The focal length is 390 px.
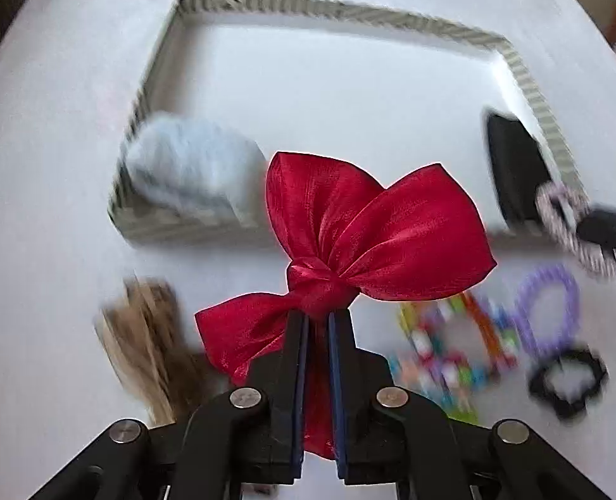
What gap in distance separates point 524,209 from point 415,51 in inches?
7.72

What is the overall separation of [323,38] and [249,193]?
7.86 inches

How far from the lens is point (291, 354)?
0.317 feet

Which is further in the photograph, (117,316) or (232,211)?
(232,211)

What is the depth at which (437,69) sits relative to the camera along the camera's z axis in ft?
1.07

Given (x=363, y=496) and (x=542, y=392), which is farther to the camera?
(x=542, y=392)

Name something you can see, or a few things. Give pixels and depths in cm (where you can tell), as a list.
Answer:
- red satin bow [371,233]: 12.6 cm
- purple bead bracelet [548,309]
- striped tray [352,9]: 30.1 cm

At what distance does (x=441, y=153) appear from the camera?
0.28 metres

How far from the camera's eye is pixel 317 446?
121 mm

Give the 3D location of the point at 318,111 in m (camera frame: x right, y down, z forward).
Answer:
(0.008, -0.106, 0.284)

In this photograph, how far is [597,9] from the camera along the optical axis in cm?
74.1

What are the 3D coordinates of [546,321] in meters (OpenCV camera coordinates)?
(0.171, 0.055, 0.240)

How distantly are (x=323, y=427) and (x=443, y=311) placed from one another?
0.438 ft

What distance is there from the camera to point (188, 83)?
0.910ft

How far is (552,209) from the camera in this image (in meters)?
0.17

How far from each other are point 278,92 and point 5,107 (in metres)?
0.24

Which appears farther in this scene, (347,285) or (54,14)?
(54,14)

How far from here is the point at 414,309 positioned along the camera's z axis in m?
0.23
